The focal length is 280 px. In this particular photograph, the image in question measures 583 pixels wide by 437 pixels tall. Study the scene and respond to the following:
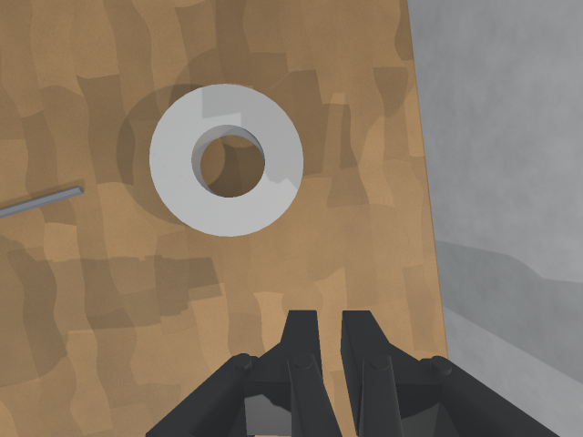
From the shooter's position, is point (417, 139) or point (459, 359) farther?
point (459, 359)

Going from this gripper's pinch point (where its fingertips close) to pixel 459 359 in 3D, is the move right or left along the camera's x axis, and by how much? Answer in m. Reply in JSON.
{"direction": "right", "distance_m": 0.385}

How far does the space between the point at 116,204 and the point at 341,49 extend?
13.8 cm

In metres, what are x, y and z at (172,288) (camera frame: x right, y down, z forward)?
(-0.060, 0.035, 0.144)

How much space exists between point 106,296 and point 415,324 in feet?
0.54

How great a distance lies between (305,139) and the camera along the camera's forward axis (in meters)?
0.15

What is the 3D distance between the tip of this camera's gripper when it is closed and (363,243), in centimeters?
6.7

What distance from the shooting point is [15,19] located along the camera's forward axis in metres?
0.13

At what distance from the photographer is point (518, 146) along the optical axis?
44.0 centimetres

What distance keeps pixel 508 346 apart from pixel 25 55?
0.72 m

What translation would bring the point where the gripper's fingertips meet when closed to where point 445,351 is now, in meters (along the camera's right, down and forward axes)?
(0.076, 0.037, 0.065)

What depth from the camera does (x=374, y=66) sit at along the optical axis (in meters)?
0.15

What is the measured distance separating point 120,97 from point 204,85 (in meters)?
0.04

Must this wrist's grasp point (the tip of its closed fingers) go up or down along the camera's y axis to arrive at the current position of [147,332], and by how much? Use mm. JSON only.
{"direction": "down", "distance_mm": 19}

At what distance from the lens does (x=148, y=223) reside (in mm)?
141

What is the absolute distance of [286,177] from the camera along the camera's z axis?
12.9cm

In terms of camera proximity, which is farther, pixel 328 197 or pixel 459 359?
pixel 459 359

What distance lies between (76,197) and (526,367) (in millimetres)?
674

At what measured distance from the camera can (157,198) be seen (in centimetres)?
14.1

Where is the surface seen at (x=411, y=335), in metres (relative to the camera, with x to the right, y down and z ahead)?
(0.068, 0.066, 0.161)

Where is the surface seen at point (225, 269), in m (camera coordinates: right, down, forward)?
(-0.034, 0.027, 0.147)

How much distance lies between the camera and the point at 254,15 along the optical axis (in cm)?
14.2

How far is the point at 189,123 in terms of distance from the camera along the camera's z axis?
0.12 meters

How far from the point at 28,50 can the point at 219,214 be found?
117 millimetres
